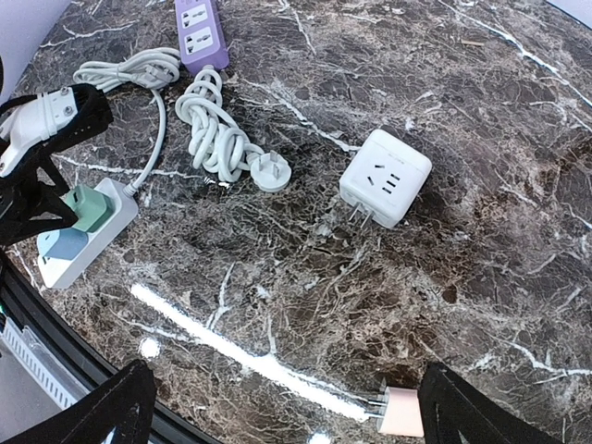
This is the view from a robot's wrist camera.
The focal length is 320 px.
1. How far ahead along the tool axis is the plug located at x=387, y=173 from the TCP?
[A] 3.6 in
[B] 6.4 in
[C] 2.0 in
B
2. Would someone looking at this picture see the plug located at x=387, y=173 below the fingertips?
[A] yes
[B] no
B
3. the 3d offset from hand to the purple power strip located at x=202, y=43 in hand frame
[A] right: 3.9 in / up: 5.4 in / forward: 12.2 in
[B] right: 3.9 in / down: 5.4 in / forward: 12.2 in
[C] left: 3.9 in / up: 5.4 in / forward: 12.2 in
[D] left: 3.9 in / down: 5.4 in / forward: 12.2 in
C
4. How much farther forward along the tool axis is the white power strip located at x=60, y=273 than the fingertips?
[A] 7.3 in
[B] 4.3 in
A
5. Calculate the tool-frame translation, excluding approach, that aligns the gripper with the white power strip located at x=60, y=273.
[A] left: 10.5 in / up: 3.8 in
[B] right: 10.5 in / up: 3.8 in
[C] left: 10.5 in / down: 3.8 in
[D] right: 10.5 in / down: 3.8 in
C
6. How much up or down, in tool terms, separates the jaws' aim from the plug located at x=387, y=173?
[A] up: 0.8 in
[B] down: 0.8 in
A
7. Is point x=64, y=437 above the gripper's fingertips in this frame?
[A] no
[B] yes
A
